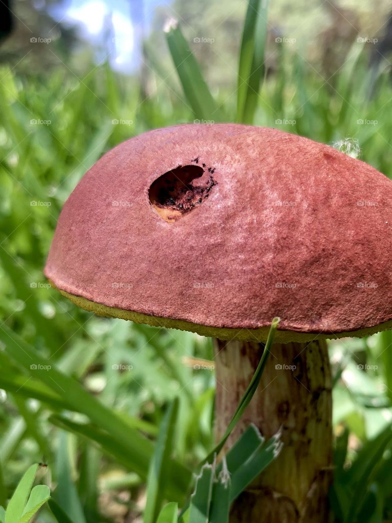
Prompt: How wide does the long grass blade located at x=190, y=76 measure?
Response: 0.3 inches

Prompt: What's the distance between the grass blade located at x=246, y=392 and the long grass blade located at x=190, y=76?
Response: 4.4 inches

